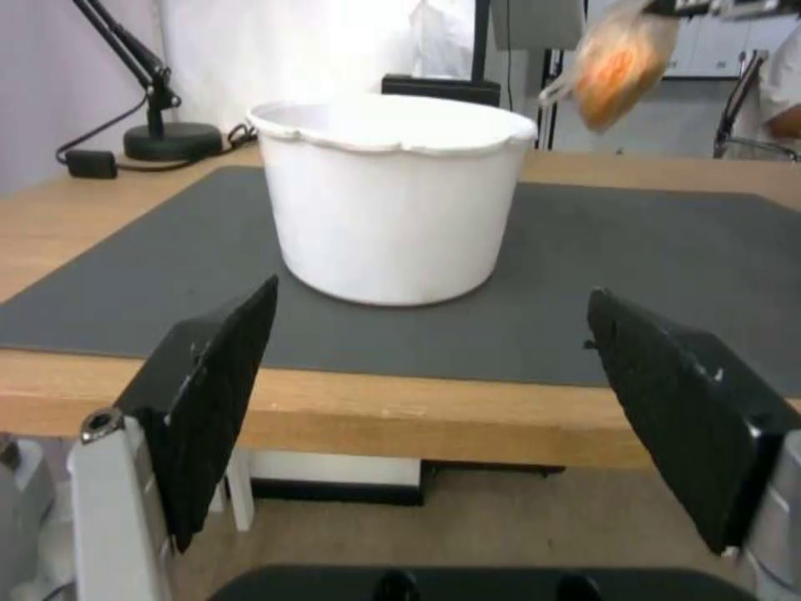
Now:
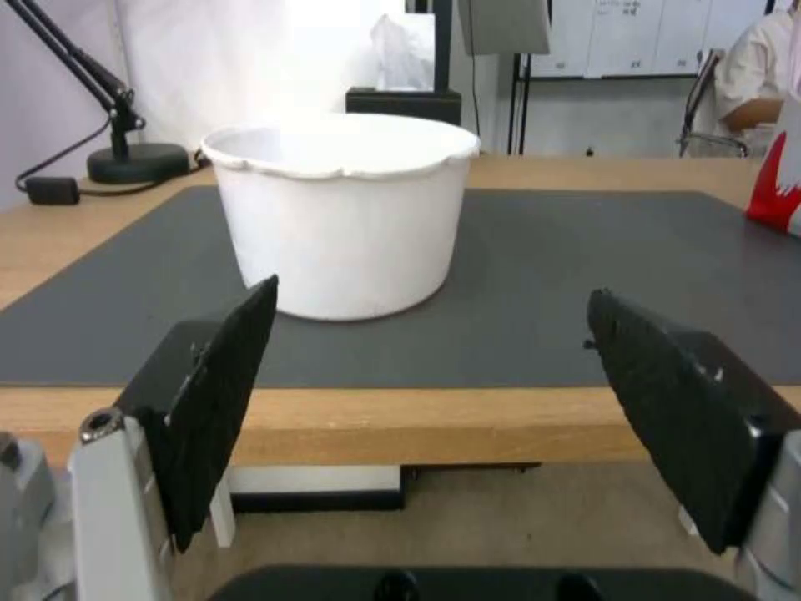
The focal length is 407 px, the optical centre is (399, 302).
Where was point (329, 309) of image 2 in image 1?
[375, 293]
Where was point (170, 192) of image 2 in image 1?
[205, 170]
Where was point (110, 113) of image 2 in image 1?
[147, 90]
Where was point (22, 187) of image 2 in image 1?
[62, 159]
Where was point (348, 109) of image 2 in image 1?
[386, 93]
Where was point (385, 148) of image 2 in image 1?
[430, 132]
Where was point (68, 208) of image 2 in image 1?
[107, 181]
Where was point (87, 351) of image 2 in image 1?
[128, 321]
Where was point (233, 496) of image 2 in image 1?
[252, 480]
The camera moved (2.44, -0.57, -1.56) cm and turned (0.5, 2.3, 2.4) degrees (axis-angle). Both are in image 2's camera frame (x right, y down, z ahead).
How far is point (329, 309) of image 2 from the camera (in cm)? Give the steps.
Match in image 1: (375, 293)
Lens distortion: small
With the camera's turn undone = (375, 293) rotated by (-0.5, -2.3, -2.4) degrees = (358, 298)
Shift in x = 358 - 329 = 29 px
Pixels from centre = 358 - 399 = -41 px
Depth = (focal length * move right - pixels from centre * move ahead) / shift = (407 * 2.44 - (-41) * (-1.56)) / 29 = (993.08 - 63.96) / 29 = 929.12 / 29 = 32.0 cm
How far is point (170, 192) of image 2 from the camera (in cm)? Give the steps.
Match in image 1: (205, 170)
Lens distortion: small, but non-square pixels can throw off triangulation
Estimated depth ~ 59.2 cm
